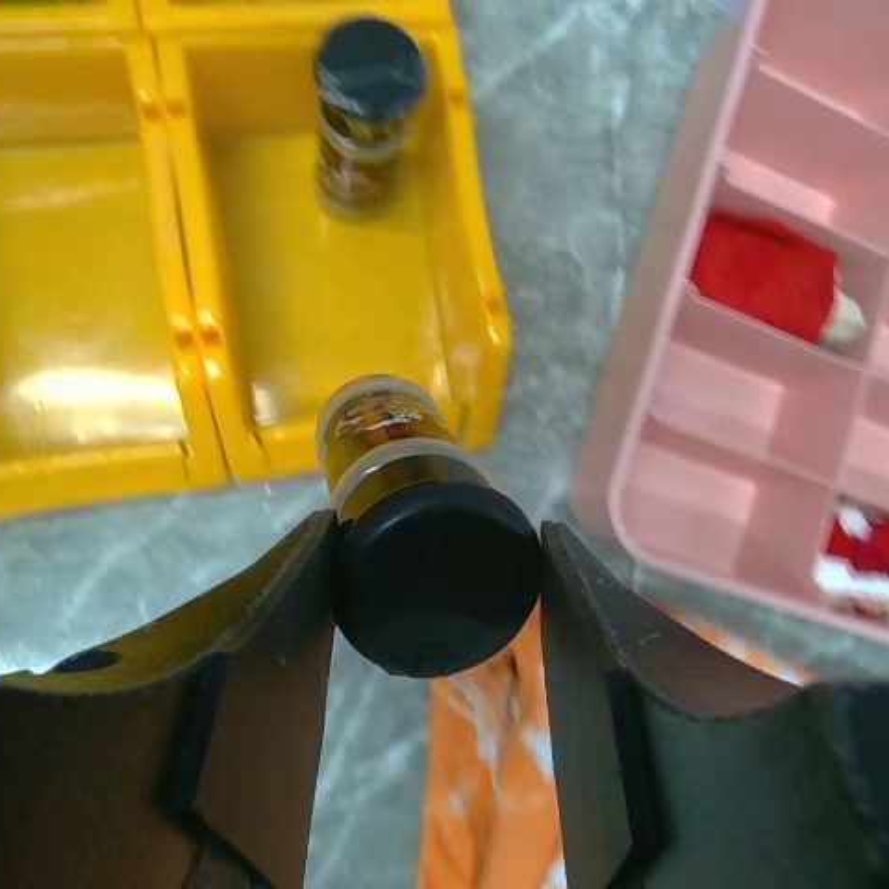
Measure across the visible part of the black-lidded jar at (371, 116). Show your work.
Actual span: about 3.6 cm
Edges: (319, 116), (412, 116)
Span in the image = 412 - 319 = 93 px
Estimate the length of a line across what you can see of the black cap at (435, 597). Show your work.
Actual span: about 3.9 cm
Edges: (428, 676), (447, 482)
Span in the image = sqrt((447 - 428)^2 + (676 - 482)^2) = 195 px
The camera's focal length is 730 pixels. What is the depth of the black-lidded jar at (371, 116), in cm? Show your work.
Depth = focal length * actual span / span in the image = 730 * 3.6 / 93 = 28.3 cm
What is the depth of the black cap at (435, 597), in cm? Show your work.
Depth = focal length * actual span / span in the image = 730 * 3.9 / 195 = 14.6 cm
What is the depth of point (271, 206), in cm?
35.4
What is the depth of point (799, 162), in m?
0.396
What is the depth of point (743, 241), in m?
0.354
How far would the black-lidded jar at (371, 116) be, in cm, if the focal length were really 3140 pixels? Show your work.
Depth = focal length * actual span / span in the image = 3140 * 3.6 / 93 = 121.5 cm
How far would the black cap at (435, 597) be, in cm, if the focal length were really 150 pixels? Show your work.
Depth = focal length * actual span / span in the image = 150 * 3.9 / 195 = 3.0 cm
